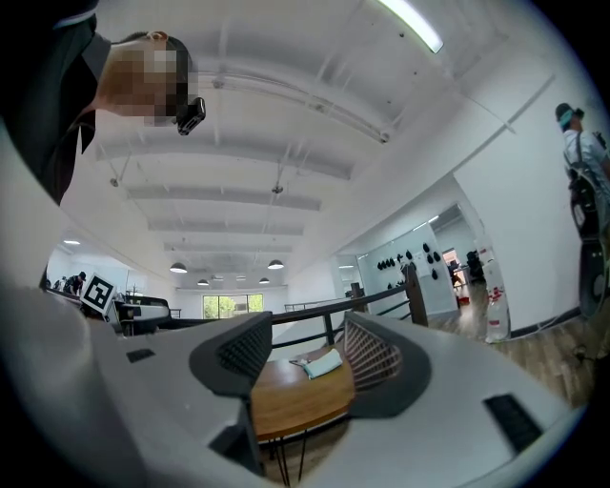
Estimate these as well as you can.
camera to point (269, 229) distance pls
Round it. 4.95 m.
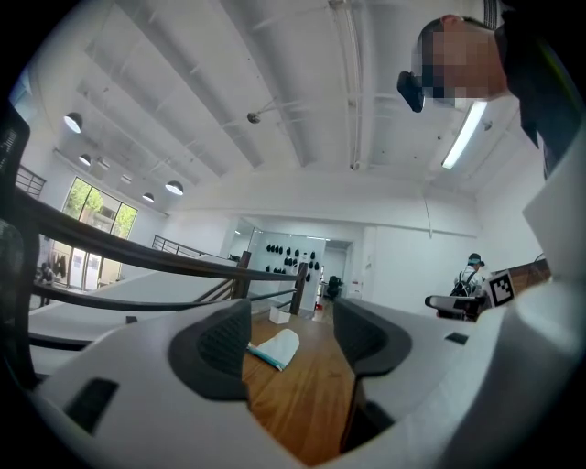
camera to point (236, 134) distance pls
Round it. 2.73 m.
